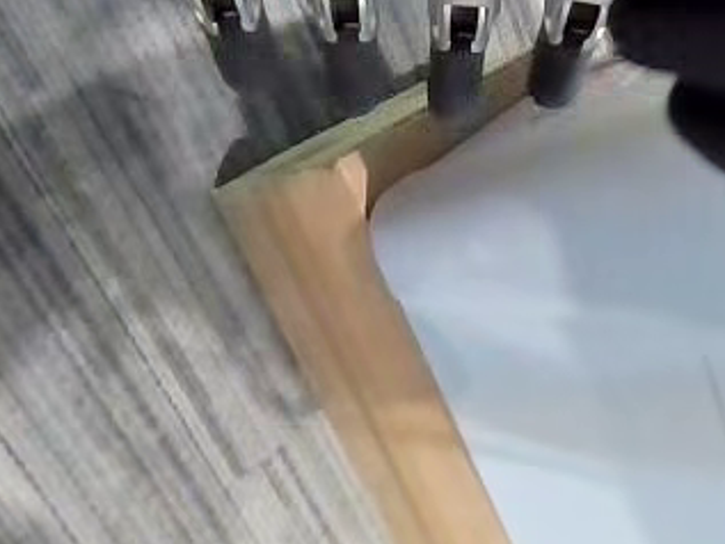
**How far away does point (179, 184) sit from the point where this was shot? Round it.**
59 cm

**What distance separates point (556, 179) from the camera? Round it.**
38 cm

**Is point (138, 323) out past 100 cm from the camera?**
nope

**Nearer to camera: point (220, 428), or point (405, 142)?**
point (405, 142)

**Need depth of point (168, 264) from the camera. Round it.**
59 cm

